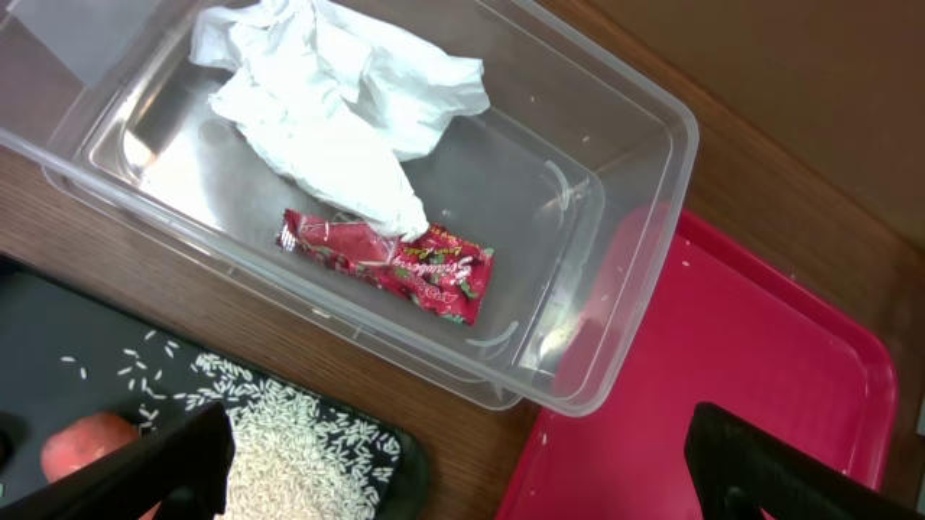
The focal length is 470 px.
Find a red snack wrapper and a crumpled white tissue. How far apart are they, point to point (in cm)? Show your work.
Red snack wrapper: at (390, 260), depth ≈ 29.0 cm
Crumpled white tissue: at (338, 100), depth ≈ 28.3 cm
Offset in the image plane ≈ 10.2 cm
Depth offset = 29.0 - 28.3 = 0.7 cm
Straight-line distance = √(offset in the image plane² + depth offset²) = √(10.2² + 0.7²) = 10.2 cm
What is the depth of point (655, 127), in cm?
27.7
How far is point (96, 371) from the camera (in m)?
0.255
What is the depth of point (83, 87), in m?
0.269
